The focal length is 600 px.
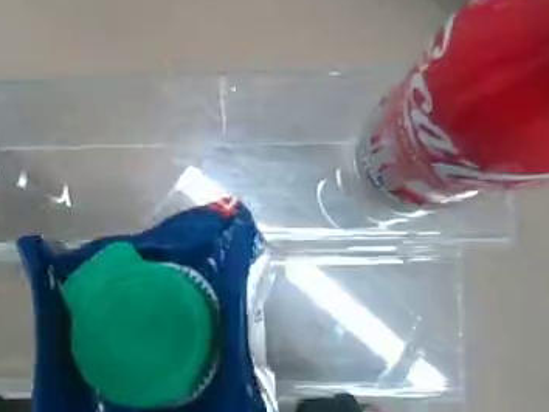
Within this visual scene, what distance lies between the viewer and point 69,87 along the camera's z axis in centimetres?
25.3

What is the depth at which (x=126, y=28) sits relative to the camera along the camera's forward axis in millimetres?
414

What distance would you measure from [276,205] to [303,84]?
53 mm

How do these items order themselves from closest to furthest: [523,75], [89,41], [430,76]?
[523,75] < [430,76] < [89,41]

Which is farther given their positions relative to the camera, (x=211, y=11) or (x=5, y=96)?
(x=211, y=11)

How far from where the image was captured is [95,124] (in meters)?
0.254

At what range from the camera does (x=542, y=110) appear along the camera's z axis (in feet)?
0.436

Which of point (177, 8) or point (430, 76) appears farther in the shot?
point (177, 8)

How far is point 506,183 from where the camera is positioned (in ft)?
0.533

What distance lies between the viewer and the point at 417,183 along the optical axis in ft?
0.668

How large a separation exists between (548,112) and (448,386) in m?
0.222

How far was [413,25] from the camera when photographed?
0.427 metres

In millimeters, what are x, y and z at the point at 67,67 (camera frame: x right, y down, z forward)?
(-145, -97, 409)

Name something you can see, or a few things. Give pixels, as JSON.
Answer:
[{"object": "milk carton", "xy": [148, 338]}]

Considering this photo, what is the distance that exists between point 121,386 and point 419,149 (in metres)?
0.112

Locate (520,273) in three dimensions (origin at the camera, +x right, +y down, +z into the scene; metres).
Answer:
(0.163, 0.045, 0.419)

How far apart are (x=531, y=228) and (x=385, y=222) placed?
0.658ft

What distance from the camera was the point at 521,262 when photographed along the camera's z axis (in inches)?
16.52
